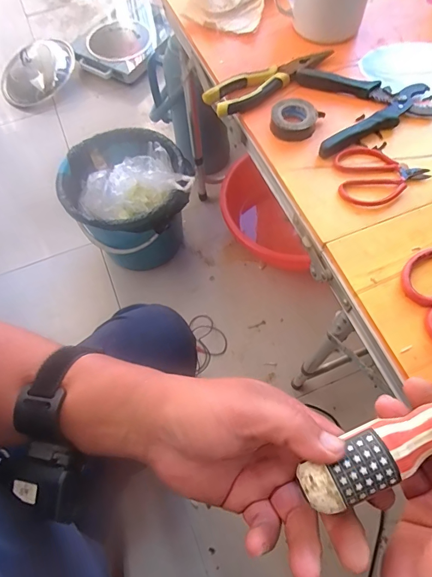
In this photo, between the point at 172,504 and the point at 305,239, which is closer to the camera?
the point at 305,239

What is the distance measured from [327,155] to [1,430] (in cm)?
42.6

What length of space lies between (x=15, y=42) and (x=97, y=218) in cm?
186.7

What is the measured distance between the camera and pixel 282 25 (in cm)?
57.4

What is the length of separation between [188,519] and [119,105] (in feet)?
4.338

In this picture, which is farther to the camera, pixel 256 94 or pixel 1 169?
pixel 1 169

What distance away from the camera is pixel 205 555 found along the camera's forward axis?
0.729 metres

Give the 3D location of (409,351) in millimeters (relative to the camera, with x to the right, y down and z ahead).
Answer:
(180, 60, 353)

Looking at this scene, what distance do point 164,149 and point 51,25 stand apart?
1.141m

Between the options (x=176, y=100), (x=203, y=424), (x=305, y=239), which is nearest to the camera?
(x=203, y=424)

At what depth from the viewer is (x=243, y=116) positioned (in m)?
0.499

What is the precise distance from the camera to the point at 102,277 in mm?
1048

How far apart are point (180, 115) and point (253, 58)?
0.437 m

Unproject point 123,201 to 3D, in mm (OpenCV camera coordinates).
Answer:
(-204, -184, 847)

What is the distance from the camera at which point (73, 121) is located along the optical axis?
1.411 m

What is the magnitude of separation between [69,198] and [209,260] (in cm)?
38.0

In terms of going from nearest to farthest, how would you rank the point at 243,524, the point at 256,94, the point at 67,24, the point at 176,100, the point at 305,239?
1. the point at 305,239
2. the point at 256,94
3. the point at 243,524
4. the point at 176,100
5. the point at 67,24

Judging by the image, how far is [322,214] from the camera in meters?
0.426

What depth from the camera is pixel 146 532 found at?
747 mm

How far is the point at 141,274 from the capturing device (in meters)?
1.052

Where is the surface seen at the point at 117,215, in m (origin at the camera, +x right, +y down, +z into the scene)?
(-0.221, -0.160, 0.865)

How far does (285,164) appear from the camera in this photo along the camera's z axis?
461 millimetres

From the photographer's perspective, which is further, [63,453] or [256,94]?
[256,94]
